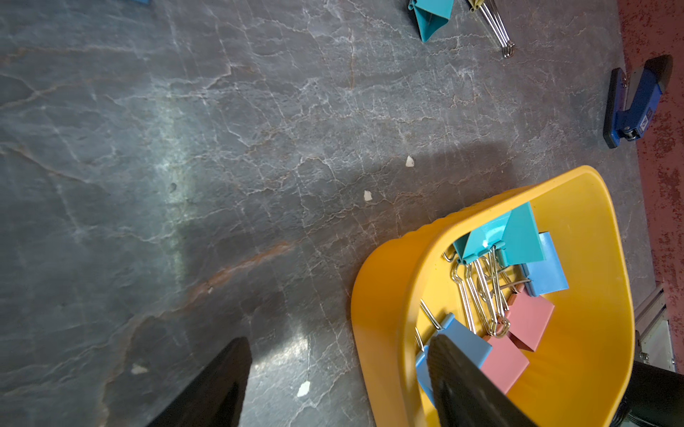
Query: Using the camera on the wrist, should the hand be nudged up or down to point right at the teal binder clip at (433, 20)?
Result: up
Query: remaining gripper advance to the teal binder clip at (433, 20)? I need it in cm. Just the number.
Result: 17.4
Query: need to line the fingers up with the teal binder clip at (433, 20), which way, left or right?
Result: right
